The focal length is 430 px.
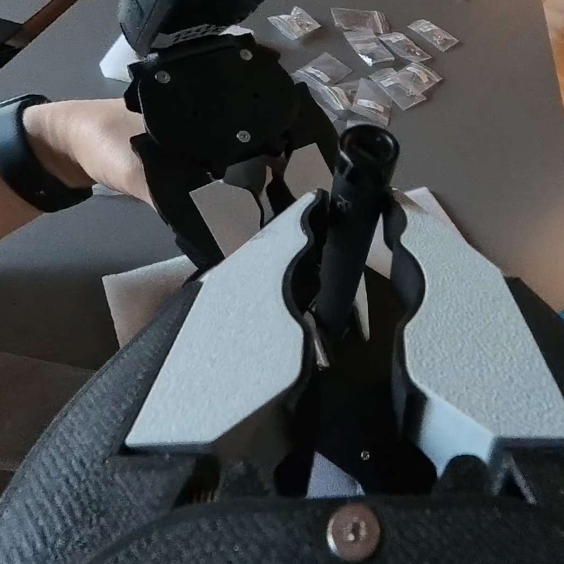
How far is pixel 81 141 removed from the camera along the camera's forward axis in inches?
9.89

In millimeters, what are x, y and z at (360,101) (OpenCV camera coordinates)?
(88, -200, 445)

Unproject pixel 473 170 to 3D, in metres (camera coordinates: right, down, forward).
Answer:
(0.201, -0.118, 0.410)

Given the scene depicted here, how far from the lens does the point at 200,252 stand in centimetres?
19.9

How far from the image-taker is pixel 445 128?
43.6 centimetres

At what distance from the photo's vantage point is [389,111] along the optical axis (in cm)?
44.3

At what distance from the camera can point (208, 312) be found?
0.302 feet

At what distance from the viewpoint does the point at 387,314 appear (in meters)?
0.32

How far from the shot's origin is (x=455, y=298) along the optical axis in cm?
8.5

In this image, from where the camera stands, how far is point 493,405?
0.216 feet

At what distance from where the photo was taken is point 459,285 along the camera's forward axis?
0.09m

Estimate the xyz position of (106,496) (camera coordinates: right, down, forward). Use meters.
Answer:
(-0.021, 0.027, 0.067)
